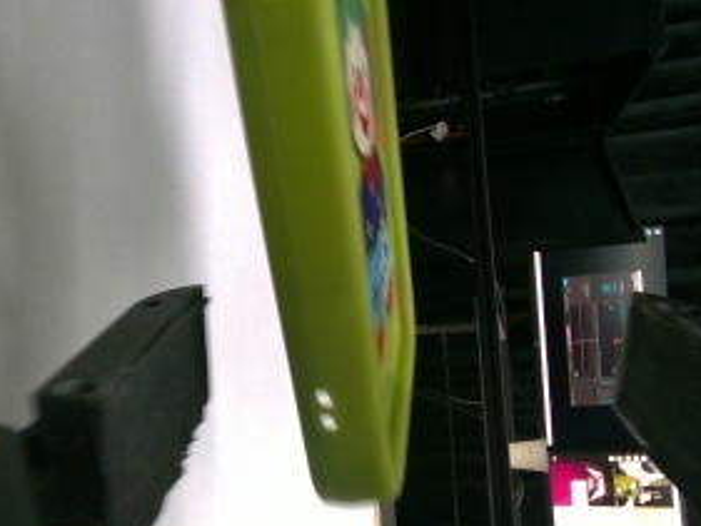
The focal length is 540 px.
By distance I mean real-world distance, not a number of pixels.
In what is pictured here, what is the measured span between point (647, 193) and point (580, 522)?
42.39 inches

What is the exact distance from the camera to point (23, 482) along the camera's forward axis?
52 mm

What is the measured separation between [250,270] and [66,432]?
200mm

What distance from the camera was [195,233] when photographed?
0.215 metres

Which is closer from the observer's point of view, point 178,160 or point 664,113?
point 178,160

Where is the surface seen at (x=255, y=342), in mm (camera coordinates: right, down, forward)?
(-44, 38, 255)

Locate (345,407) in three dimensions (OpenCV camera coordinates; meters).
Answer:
(-0.001, 0.023, 0.086)

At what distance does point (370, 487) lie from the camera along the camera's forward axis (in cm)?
9.1

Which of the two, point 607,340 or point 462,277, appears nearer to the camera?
point 607,340

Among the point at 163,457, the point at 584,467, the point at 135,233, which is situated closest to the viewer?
the point at 163,457

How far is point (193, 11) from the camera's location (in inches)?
8.98

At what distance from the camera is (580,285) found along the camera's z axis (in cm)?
158.0

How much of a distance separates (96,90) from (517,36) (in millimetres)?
1261

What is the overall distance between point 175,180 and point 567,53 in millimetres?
1236

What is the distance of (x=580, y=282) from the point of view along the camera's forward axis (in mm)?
1580

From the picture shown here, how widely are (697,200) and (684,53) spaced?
0.479m

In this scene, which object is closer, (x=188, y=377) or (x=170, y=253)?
(x=188, y=377)

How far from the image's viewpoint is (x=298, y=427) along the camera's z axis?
0.293 m

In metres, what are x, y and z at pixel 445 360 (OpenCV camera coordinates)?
(0.351, 0.361, 1.999)

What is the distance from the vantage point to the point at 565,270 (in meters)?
1.585

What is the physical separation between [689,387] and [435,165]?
1722mm

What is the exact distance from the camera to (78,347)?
15.1 centimetres

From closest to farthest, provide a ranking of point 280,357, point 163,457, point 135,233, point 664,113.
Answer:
1. point 163,457
2. point 135,233
3. point 280,357
4. point 664,113
